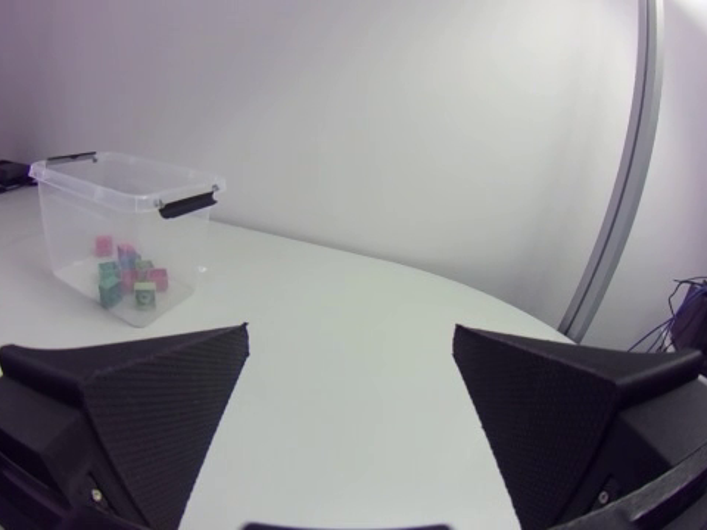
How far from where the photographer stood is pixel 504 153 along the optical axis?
2.338 feet

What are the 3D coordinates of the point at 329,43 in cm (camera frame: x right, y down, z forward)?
(-5.5, -49.0, 62.5)

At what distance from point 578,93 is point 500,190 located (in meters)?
0.36

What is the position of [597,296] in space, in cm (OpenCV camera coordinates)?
(51.7, 7.4, 57.4)

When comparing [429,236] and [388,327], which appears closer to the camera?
[388,327]

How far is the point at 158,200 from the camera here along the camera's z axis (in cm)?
30.1

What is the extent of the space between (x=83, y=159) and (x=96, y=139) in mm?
466

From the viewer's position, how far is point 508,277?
838 mm

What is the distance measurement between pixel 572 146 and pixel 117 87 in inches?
48.38

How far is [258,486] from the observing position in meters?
0.23

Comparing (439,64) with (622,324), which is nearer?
(439,64)

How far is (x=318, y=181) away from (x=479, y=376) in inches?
28.13

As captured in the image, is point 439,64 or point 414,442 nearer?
point 414,442

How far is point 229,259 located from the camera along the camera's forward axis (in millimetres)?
609

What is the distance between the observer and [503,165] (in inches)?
28.52

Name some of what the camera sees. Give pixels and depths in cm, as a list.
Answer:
- container (118, 199): 27.1 cm

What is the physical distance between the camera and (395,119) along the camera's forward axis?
0.69 meters

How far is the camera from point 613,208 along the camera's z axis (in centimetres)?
54.2
